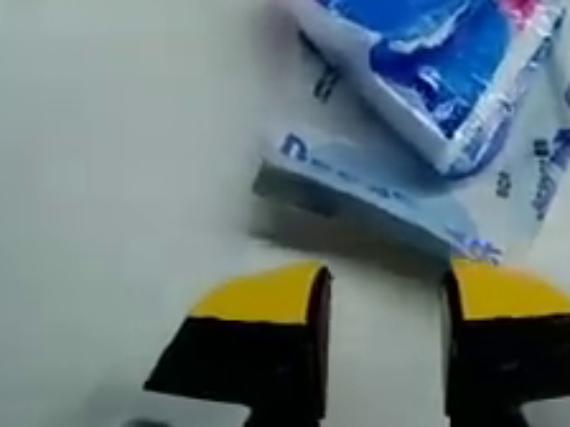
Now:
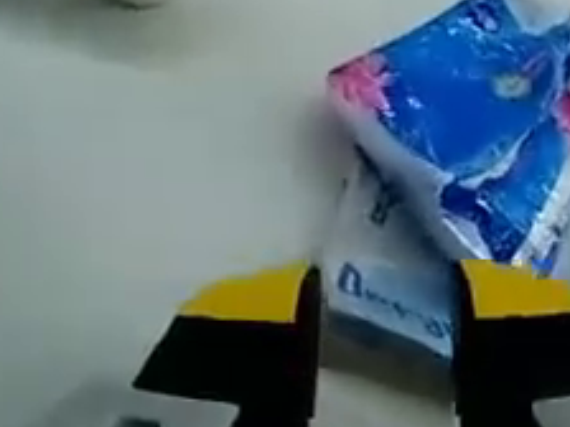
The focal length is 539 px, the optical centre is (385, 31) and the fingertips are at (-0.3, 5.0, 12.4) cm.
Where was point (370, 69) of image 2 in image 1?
out of view
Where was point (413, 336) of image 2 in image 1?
[359, 195]
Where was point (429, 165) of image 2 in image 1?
[359, 28]
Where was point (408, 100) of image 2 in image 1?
out of view
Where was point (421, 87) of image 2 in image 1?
out of view
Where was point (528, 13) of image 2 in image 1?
out of view
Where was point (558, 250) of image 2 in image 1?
[509, 125]
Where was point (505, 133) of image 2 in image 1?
[439, 7]
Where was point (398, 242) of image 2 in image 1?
[342, 115]
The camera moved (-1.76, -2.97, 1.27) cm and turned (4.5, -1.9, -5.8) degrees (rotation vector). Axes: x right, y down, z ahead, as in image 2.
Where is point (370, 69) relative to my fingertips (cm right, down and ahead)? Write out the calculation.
In image 1: out of view, so can't triangulate
Depth by eye ≈ 21.2 cm
Right of the camera = (x − centre x) × depth / focal length = (370 − 385) × 21.2 / 539 = -0.6 cm
Down from the camera = (y − centre y) × depth / focal length = (69 − 31) × 21.2 / 539 = 1.5 cm
From the fingertips = (right, down, depth) − fingertips = (-0.6, 1.5, 21.2) − (-0.3, 5.0, 12.4) = (-0.3, -3.5, 8.8) cm
Would closing now pinch that exact spot? no
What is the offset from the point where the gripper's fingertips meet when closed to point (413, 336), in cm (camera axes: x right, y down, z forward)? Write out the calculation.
In image 1: (359, 195)
Lens distortion: too large to triangulate
Depth by eye ≈ 14.7 cm
Right of the camera ≈ 0.9 cm
Down from the camera ≈ 9.4 cm
From the fingertips = (right, down, depth) − fingertips = (0.9, 9.4, 14.7) − (-0.3, 5.0, 12.4) = (1.2, 4.4, 2.3) cm
Would closing now pinch that exact spot? no
